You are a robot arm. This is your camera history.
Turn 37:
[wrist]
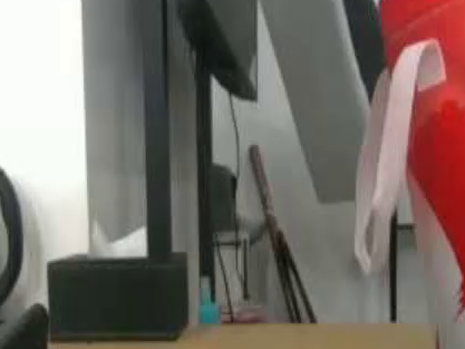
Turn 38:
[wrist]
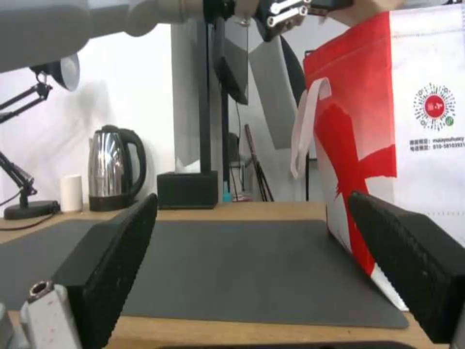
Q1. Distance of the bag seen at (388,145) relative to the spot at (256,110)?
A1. 309.7cm

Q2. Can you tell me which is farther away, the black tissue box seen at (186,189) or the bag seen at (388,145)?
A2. the black tissue box

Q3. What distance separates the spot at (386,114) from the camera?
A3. 30.3cm

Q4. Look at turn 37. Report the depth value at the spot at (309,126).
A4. 210.6cm

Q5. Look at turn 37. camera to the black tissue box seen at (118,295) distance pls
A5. 82.1cm

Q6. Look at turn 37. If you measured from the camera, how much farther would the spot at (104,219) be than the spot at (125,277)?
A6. 18.8cm

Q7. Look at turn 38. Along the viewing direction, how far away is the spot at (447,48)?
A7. 29.2cm

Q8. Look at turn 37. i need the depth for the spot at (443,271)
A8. 39.2cm

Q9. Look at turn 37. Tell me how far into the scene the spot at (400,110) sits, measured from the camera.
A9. 37.7cm

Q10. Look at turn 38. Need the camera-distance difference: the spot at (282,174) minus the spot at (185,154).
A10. 233.6cm

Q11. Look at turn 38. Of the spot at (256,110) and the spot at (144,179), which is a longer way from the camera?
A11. the spot at (256,110)

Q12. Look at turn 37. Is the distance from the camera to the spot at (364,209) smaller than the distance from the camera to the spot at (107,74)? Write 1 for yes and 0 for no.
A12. 1

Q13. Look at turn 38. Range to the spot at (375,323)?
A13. 27.5cm

